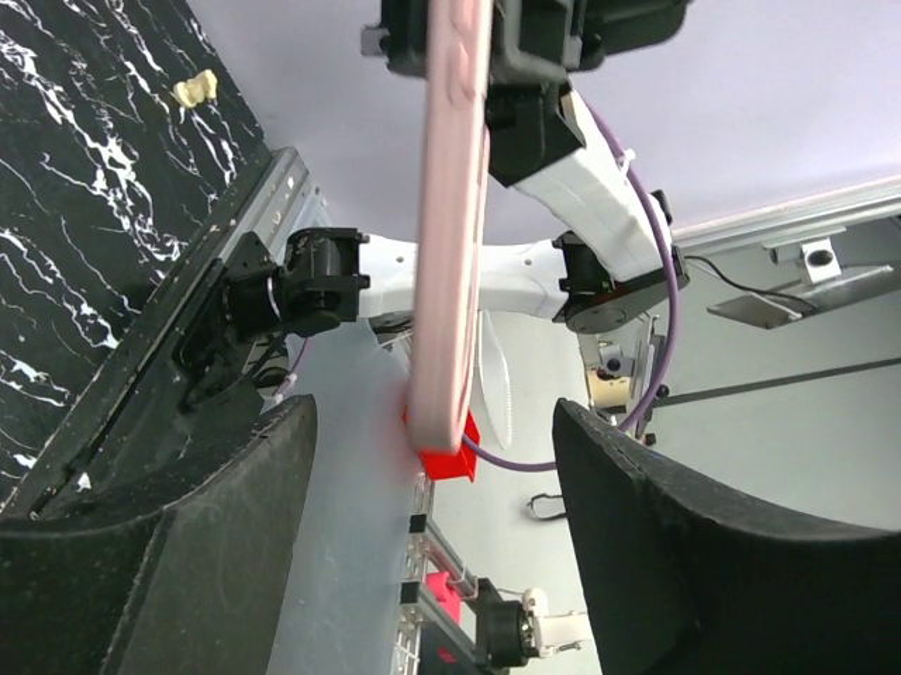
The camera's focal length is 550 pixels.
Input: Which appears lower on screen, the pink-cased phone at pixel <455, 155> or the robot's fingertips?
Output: The robot's fingertips.
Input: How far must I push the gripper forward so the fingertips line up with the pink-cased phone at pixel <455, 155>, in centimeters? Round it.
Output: 2 centimeters.
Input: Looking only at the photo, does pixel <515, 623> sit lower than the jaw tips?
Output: Yes.
